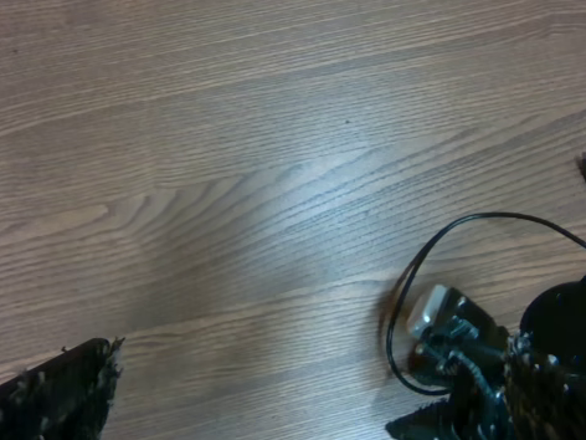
[INFO] pixel (334, 170) farther than pixel (13, 424) by: 33.2cm
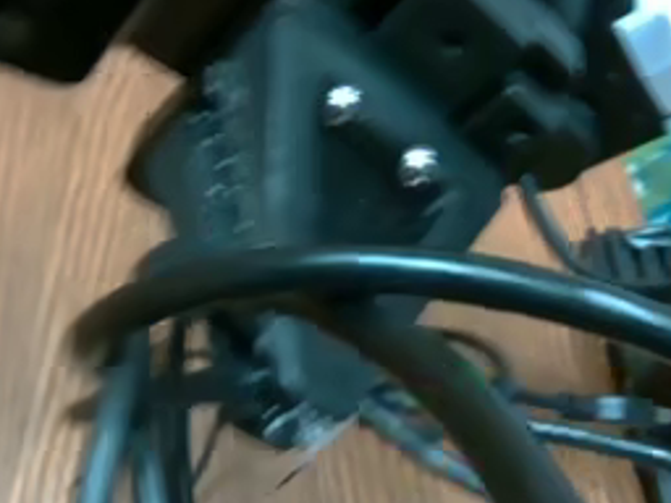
[INFO] pixel (271, 14) farther than pixel (242, 378) by: 2.3cm
